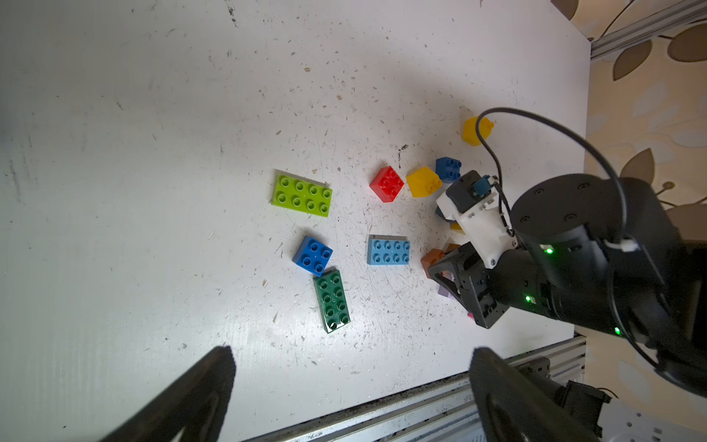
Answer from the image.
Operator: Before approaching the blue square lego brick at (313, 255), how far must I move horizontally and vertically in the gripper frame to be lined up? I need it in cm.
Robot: left 4.2 and down 6.4
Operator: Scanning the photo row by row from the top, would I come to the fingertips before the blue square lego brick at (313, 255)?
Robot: no
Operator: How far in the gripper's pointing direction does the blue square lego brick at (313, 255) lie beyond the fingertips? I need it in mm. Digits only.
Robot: 162
